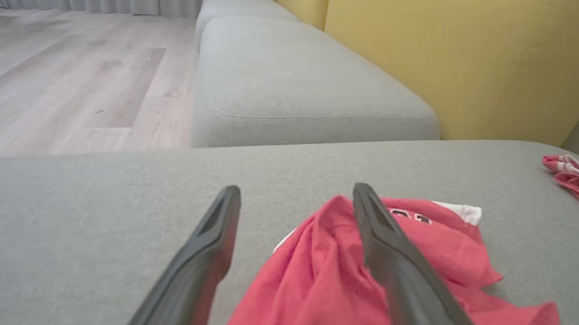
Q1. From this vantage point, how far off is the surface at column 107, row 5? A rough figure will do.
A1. Approximately 312 centimetres

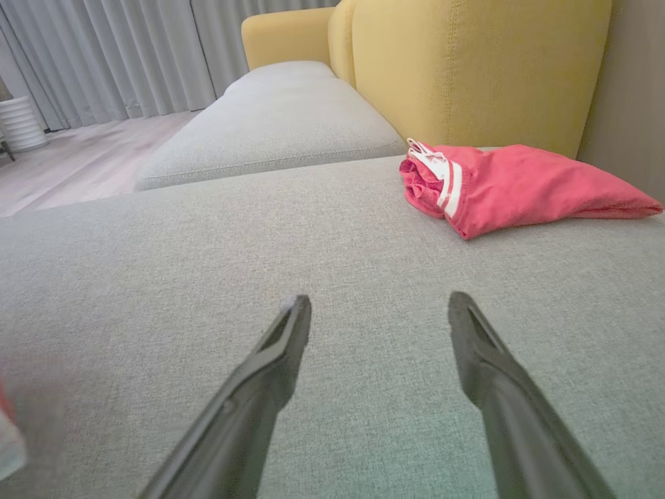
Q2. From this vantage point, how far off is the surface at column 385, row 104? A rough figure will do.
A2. Approximately 96 centimetres

